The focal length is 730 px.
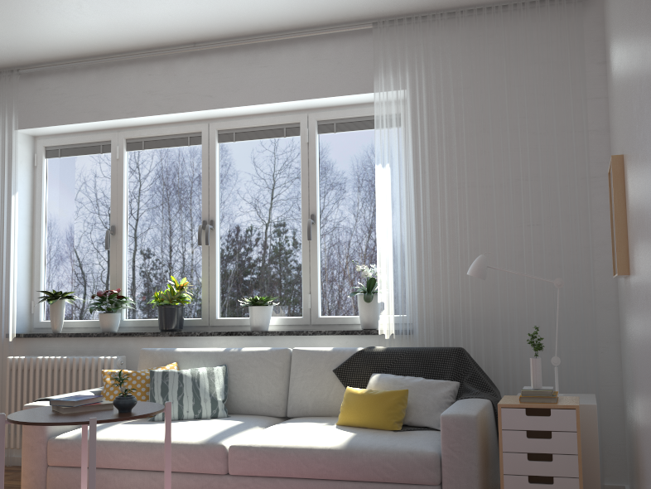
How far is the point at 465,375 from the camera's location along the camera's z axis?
4.02m

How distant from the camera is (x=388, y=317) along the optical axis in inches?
176

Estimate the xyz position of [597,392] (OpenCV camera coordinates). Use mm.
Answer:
(1528, 831, 4061)

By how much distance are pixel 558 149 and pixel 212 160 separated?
2.42 metres

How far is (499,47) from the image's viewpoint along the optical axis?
4371 millimetres

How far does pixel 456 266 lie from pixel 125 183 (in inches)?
103

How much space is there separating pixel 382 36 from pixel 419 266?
1.47m

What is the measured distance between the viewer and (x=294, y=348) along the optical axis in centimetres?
443

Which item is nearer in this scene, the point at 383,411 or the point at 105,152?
the point at 383,411

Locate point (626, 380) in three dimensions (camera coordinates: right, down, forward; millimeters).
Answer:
(1544, 699, 3700)

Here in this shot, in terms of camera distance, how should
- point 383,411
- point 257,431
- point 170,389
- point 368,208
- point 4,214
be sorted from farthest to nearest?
point 4,214 → point 368,208 → point 170,389 → point 257,431 → point 383,411

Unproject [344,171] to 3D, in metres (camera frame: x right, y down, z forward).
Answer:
(0.13, -0.49, 5.00)

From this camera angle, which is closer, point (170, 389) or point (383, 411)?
point (383, 411)

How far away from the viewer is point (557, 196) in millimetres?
4194

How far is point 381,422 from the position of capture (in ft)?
12.0

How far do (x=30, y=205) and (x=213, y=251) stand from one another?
5.24 feet

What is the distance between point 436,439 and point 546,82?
2182 millimetres

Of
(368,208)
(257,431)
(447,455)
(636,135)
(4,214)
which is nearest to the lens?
(636,135)

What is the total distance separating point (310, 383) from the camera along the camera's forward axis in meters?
4.28

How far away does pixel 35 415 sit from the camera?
304 cm

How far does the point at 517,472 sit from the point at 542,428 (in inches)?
8.7

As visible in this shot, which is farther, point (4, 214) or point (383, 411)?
point (4, 214)

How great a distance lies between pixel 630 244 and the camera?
294 centimetres
